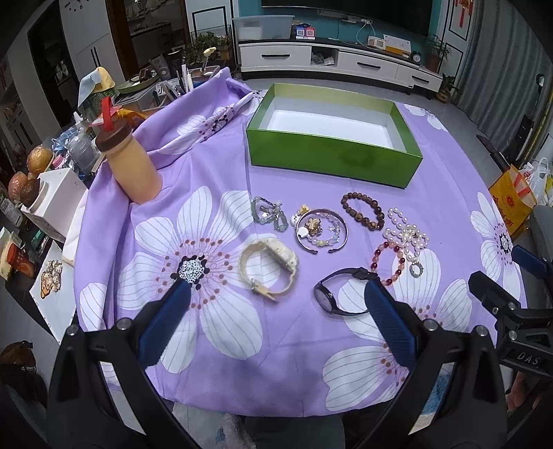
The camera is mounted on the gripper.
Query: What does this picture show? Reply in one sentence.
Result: It shows assorted bracelets, headbands and other accessories laid out near a green box on a purple floral tablecloth, with black robot grippers at the edges of the view.
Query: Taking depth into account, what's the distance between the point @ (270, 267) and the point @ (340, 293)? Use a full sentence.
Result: The segment joining the point @ (270, 267) and the point @ (340, 293) has a length of 9.1 cm.
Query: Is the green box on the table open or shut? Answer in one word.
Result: Open
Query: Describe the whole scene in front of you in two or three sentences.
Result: A table covered with a purple cloth printed with large white flowers holds a green box with a white interior and a scattering of bracelets, hairbands and other small accessories. Bottles and household clutter sit to the left of the table, and a white cabinet with drawers stands against the far wall. Black gripper parts reach in from the bottom and right edges of the view.
